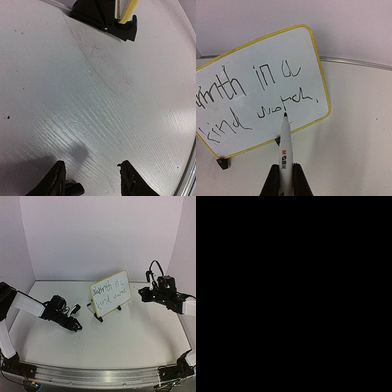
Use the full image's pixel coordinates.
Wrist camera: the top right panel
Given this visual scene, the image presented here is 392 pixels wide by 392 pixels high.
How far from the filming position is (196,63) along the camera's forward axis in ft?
2.173

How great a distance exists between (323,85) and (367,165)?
200mm

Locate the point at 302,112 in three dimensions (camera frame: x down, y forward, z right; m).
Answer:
(0.030, 0.301, 0.017)

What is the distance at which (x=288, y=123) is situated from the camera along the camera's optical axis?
125mm

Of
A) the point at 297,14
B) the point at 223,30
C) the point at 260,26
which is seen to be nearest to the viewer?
the point at 297,14

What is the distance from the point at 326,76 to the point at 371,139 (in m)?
0.229

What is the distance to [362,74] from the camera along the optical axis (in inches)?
16.08

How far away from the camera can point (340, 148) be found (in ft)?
0.955

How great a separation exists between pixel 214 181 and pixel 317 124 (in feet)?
1.008

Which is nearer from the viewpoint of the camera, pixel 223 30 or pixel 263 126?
pixel 263 126

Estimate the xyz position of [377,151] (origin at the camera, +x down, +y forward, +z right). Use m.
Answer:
(0.121, 0.268, 0.193)

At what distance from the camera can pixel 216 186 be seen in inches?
10.53

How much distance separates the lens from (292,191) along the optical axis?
7.2 centimetres

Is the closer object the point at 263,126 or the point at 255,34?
the point at 263,126

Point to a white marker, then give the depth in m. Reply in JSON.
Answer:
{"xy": [285, 151], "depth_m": 0.096}

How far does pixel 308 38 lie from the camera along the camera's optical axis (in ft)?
0.782

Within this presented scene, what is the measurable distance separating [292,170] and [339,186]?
9.02 inches

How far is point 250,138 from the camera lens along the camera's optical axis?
11.37 inches
